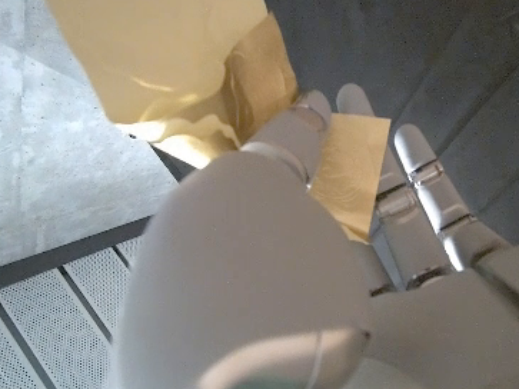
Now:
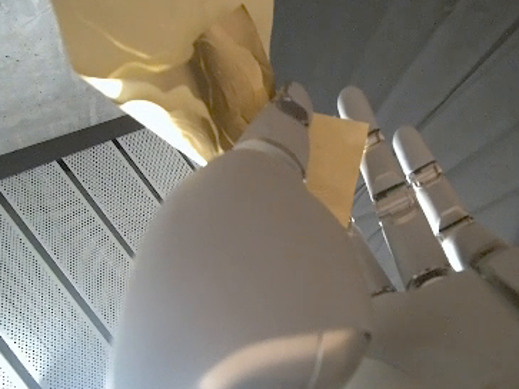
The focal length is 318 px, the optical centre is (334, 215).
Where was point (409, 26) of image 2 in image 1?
hidden
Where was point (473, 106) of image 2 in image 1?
hidden
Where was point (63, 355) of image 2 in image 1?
out of view
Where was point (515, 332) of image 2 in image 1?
on the gripper
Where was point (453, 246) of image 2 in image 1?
on the gripper
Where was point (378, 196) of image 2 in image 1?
on the gripper
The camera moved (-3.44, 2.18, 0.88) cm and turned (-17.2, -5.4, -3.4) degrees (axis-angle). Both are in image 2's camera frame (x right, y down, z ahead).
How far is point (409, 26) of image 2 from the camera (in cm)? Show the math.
Same point in image 1: hidden, so can't triangulate
Estimated depth ≈ 53.3 cm
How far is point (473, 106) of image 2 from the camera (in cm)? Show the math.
Same point in image 1: hidden, so can't triangulate
Estimated depth ≈ 52.8 cm
